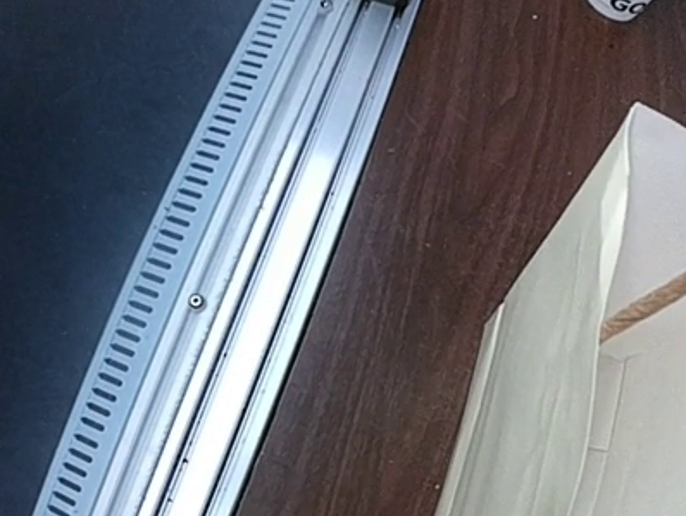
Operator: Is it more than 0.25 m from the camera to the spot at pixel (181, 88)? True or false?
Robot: true
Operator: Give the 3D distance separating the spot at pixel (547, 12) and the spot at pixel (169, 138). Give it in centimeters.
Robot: 35.7 cm
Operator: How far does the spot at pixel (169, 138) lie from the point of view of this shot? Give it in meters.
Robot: 0.423 m
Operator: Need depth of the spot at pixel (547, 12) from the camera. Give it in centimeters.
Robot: 49.3 cm
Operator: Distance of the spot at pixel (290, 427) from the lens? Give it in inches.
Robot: 14.5 in
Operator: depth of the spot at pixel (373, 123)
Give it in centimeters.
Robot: 44.0 cm
